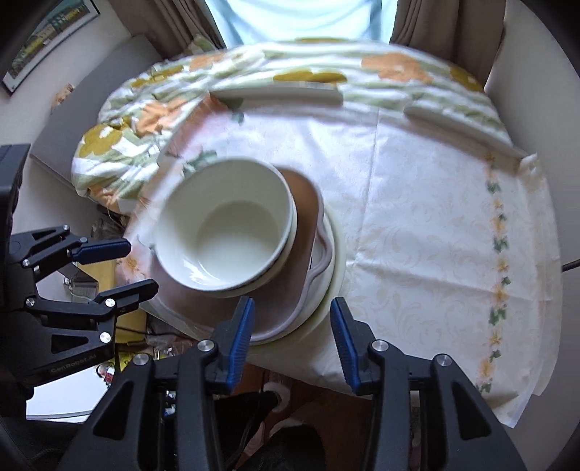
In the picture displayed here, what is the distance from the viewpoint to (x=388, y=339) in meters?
0.201

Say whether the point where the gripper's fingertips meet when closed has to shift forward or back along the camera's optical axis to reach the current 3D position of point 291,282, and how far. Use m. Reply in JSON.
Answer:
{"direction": "forward", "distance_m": 0.031}

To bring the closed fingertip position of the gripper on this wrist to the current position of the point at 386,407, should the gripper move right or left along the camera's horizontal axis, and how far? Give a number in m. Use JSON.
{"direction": "right", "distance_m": 0.027}

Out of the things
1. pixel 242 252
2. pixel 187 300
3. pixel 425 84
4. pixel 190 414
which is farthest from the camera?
pixel 425 84

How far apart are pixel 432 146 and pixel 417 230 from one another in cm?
15.5

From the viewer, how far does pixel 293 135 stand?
0.308 metres

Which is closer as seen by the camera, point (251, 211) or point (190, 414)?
point (190, 414)

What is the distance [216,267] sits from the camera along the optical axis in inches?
7.57

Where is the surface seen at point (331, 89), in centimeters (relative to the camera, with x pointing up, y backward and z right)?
(25.9, -29.6, 6.7)

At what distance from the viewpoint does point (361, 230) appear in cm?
24.4

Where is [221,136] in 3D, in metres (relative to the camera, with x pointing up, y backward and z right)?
(0.190, -0.337, -0.119)

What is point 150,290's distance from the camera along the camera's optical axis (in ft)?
0.471

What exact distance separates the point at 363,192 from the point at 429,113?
19.9 cm

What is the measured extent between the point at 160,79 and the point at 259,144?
41.89 inches

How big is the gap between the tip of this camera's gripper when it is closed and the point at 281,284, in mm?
36

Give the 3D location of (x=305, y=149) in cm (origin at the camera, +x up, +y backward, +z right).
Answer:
(13.9, -29.6, 2.1)

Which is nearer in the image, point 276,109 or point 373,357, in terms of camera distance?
point 373,357

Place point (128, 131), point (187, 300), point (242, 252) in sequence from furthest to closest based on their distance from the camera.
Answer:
point (128, 131)
point (242, 252)
point (187, 300)

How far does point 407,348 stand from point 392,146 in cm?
26.7

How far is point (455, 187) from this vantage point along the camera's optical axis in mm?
242

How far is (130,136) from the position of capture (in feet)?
2.195

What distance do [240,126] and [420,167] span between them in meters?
0.295

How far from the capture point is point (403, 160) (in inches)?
10.49

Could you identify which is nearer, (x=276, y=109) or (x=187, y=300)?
(x=187, y=300)

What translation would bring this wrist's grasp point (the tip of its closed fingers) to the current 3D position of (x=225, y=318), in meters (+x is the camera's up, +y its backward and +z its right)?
(-0.019, -0.032, -0.052)

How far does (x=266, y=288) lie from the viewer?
0.167 meters

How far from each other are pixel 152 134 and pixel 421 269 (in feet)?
3.231
